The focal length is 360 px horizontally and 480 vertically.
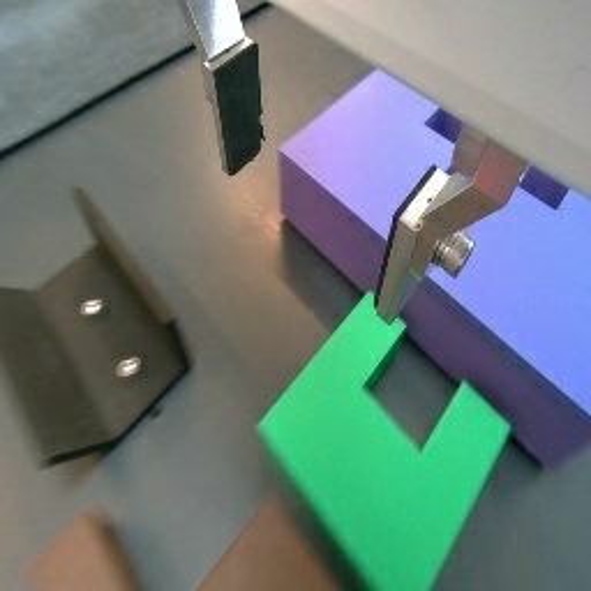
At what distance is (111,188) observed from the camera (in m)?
0.328

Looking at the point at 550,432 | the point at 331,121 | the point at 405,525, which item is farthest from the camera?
the point at 331,121

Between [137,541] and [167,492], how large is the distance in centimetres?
2.3

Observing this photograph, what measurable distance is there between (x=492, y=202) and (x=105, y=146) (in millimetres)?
366

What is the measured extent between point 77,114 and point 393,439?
0.392 metres

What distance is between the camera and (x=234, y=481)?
21.3cm

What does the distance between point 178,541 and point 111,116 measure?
32.7 cm

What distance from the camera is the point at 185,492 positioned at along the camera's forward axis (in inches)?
8.27

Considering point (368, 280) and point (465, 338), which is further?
point (368, 280)

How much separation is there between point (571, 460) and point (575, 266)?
0.292ft

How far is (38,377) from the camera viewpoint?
21.3 cm

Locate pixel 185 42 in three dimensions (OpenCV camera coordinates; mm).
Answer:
(-123, -226, 427)

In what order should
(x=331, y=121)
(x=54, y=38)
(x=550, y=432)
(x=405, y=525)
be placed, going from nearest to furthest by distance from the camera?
(x=405, y=525) → (x=550, y=432) → (x=331, y=121) → (x=54, y=38)

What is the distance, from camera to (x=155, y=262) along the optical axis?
0.288 m

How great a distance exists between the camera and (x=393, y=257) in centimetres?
12.0

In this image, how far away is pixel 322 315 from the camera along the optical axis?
0.266 meters

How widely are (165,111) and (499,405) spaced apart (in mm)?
364

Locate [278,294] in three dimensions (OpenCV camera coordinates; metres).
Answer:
(-0.008, 0.000, 0.274)

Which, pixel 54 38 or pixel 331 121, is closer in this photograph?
pixel 331 121

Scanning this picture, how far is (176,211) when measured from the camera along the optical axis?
1.032 ft

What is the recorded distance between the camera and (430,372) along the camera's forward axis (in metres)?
0.245

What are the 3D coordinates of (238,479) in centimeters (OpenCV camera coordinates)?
(-3.0, 8.2, 21.4)

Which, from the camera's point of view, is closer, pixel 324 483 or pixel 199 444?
pixel 324 483
